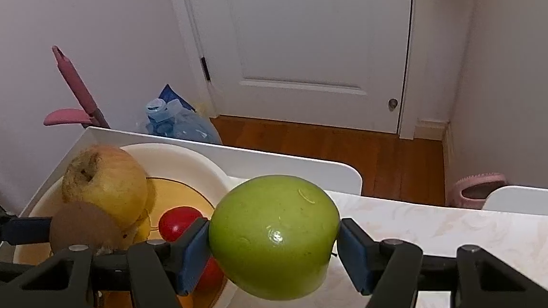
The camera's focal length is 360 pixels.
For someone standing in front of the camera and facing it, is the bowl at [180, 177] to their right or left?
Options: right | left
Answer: right
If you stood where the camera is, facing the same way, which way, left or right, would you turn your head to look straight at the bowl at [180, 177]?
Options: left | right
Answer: left
